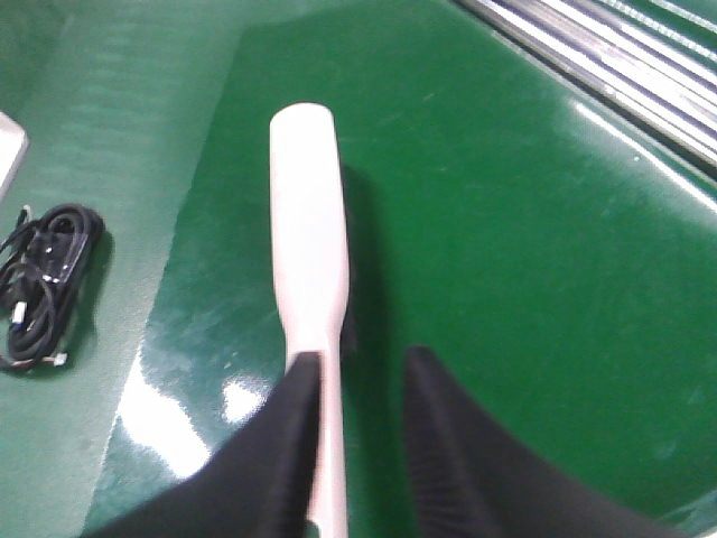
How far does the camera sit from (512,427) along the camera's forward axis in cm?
27.8

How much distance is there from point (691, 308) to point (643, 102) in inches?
6.36

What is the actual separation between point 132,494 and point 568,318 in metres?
0.242

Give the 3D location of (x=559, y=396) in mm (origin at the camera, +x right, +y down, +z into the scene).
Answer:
(102, 75, 284)

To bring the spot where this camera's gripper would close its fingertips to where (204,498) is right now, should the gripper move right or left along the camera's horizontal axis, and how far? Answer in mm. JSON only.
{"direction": "left", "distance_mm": 19}

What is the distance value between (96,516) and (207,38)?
1.180 feet

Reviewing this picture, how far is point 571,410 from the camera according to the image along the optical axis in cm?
28.0

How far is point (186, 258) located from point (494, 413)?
202 mm

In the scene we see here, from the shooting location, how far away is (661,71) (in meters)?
0.408

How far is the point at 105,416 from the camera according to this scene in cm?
29.5

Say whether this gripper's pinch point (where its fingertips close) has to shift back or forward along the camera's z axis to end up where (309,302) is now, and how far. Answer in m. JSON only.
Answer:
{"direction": "forward", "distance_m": 0.134}

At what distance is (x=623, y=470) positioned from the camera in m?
0.264

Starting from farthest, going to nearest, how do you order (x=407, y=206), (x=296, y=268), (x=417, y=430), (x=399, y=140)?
(x=399, y=140)
(x=407, y=206)
(x=296, y=268)
(x=417, y=430)

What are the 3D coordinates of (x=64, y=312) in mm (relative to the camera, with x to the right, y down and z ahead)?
(-166, 35, 314)

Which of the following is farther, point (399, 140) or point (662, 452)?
point (399, 140)

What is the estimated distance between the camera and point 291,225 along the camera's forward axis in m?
0.281

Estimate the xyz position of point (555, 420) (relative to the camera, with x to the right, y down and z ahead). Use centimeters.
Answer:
(9.7, 8.5, 27.8)

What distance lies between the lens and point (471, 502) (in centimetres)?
6.6

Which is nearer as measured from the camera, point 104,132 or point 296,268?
point 296,268

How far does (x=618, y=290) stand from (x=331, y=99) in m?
0.237

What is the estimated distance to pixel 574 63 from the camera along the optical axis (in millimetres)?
419

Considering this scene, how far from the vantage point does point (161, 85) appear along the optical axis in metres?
0.433

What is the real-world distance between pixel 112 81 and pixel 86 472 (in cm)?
29.8

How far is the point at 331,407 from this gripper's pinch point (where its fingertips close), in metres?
0.104

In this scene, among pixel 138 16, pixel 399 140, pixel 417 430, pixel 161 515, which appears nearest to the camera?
pixel 161 515

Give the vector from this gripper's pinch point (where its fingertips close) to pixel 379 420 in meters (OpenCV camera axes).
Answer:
(0.010, 0.058, 0.163)

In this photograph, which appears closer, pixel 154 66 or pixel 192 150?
pixel 192 150
